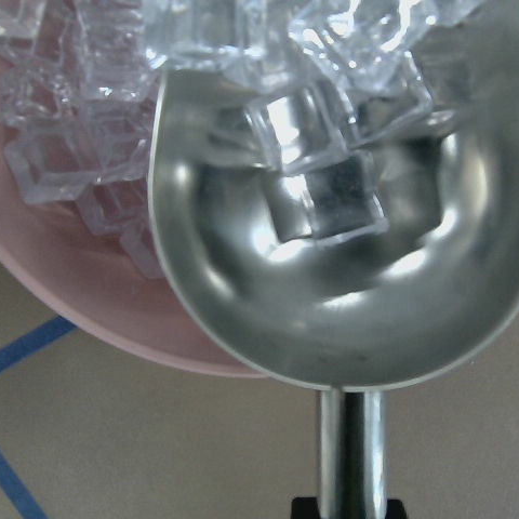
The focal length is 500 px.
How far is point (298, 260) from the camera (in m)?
0.137
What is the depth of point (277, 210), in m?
0.141
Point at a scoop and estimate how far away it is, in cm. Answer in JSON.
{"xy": [367, 314], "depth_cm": 12.8}
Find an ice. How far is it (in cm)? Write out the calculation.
Pixel: (201, 35)
Opposite edges: (145, 35), (265, 35)
Size in pixels = 265 - 145 = 120 px
Real size: about 3.1 cm
Distance = focal length * real size / size in pixels = 500 * 3.1 / 120 = 12.9 cm
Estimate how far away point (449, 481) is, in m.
0.273
